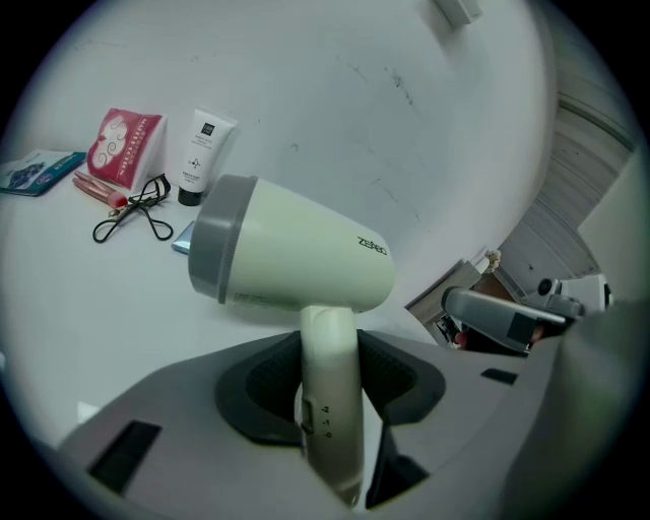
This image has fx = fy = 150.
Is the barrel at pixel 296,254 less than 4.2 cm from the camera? nope
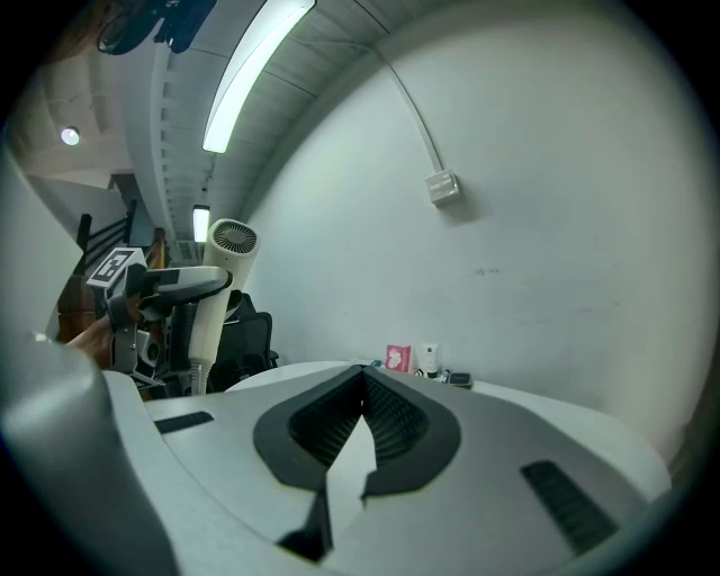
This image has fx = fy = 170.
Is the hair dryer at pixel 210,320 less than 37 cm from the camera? yep
